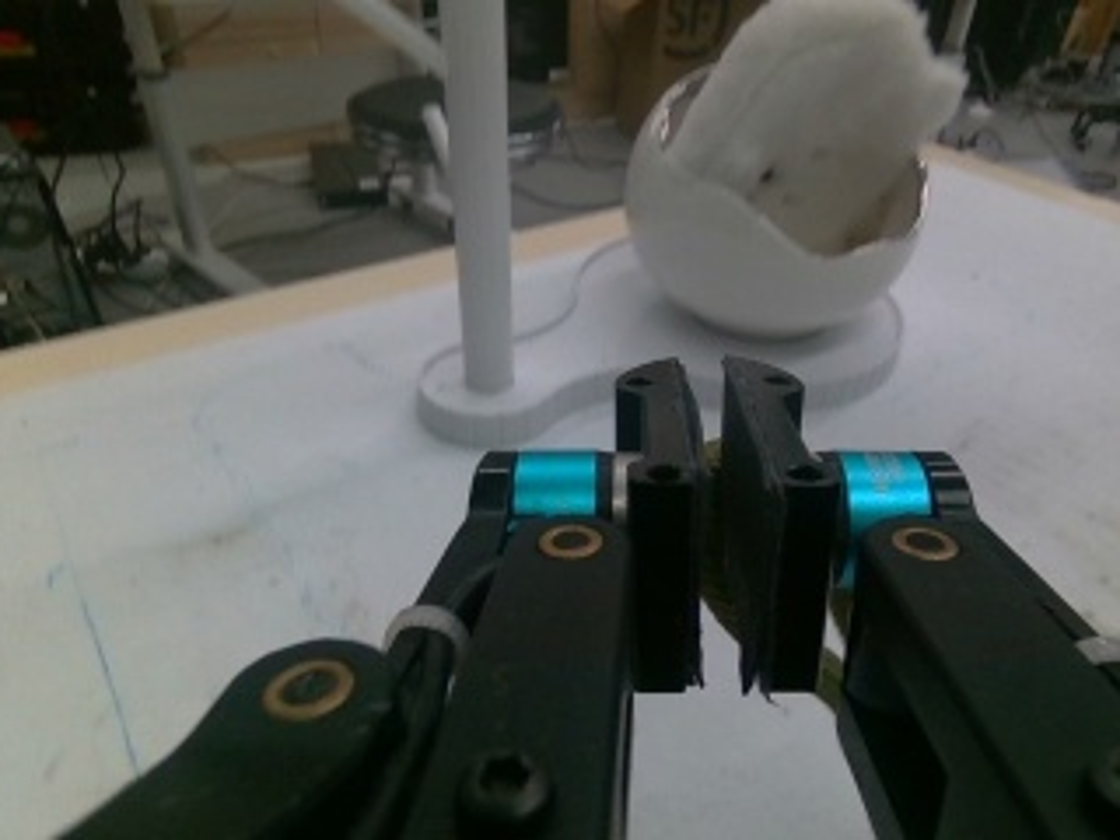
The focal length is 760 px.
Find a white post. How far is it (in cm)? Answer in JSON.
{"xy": [491, 358], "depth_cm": 30.2}
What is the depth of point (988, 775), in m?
0.050
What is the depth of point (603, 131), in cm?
274.6
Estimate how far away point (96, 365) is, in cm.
32.4
